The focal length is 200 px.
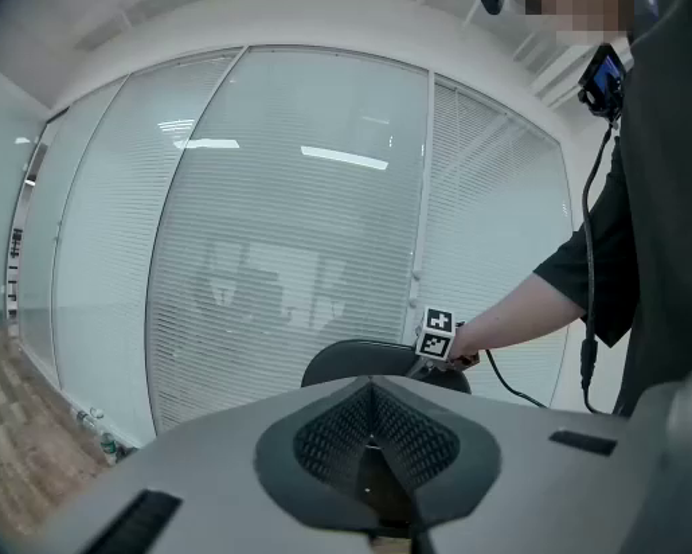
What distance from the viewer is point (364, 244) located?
73.4cm

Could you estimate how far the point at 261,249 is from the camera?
0.729 m

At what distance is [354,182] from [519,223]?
2.598ft

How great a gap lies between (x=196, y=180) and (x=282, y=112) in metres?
0.478

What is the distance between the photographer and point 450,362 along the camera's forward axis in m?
0.373

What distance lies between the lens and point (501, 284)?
72.1 cm

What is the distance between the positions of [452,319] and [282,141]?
89.2 centimetres

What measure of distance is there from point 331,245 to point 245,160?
1.702ft

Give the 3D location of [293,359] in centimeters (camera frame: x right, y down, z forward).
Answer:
(-19.7, 30.4, 71.4)

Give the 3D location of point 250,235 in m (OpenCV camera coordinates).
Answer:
(-0.360, -0.153, 0.731)

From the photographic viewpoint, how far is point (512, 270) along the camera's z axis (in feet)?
2.381

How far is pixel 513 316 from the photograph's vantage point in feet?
0.912

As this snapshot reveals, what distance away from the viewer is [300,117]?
756 millimetres

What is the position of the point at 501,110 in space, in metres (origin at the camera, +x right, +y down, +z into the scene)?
(0.886, -1.000, 0.787)

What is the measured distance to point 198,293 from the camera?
721 mm

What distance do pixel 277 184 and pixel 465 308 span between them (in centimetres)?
88.6

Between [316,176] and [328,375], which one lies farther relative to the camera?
[316,176]

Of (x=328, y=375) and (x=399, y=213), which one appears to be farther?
(x=399, y=213)

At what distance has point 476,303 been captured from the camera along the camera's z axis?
0.716 m

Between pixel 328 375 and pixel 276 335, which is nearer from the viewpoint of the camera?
pixel 328 375

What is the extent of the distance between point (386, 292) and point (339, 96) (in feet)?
3.034
